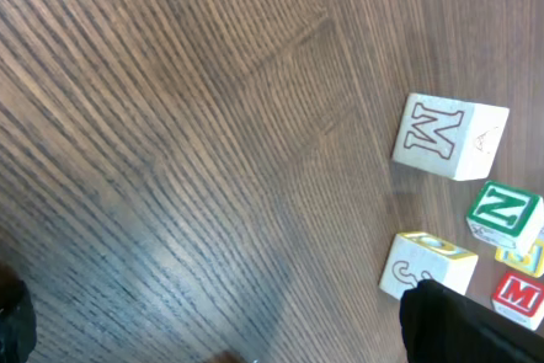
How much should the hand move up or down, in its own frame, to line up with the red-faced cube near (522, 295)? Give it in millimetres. down: 168 mm
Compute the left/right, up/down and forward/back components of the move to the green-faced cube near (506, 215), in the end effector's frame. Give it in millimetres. right: 167 mm, down: 59 mm, forward: 124 mm
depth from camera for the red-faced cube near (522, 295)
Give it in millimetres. 321 mm
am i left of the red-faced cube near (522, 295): yep
